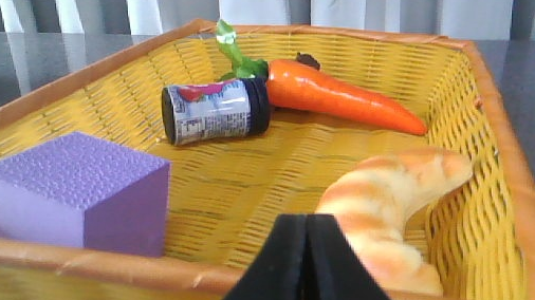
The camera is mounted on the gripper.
Question: Taking image rows numbered from the top, is the row of the purple block @ x=81, y=190 minus the row of the orange toy carrot @ x=298, y=87 positive or negative?
Answer: positive

Question: From the middle of the image, which direction, right or left, should a sideways sweep go so that it reaches the border having never met the purple block @ x=81, y=190?
Answer: right

Question: Reading the image from its top edge downward, does the purple block @ x=81, y=190 come after the small printed can @ x=232, y=108?
Answer: yes

Question: Suppose a caption reads 'the orange toy carrot @ x=298, y=87 appears on the right side of the purple block @ x=81, y=190'. Is the caption in error?
Answer: no

Question: Would you be wrong to say the yellow basket @ x=485, y=232 is in neither the centre nor the right of the picture?
Answer: yes

